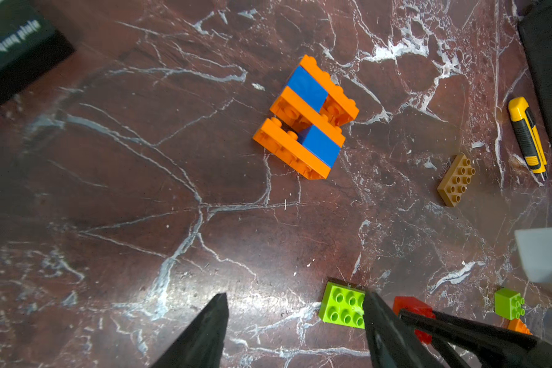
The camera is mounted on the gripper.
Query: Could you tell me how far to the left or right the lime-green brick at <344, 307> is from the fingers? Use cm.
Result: right 5 centimeters
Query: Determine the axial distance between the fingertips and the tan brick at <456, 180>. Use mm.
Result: ~179 millimeters
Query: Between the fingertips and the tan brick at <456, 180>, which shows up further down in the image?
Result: the fingertips
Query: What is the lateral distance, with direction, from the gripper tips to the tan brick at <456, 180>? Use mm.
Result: right 211 millimeters
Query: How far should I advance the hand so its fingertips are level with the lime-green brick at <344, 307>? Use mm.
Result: ~66 millimeters
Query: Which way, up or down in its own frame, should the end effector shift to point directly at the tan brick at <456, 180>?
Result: down
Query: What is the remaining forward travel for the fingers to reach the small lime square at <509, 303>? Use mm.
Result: ~139 millimeters
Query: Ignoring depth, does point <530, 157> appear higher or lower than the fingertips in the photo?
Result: higher
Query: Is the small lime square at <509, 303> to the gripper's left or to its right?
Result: right
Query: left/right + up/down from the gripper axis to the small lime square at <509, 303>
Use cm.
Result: right 33 centimeters; down 20 centimeters
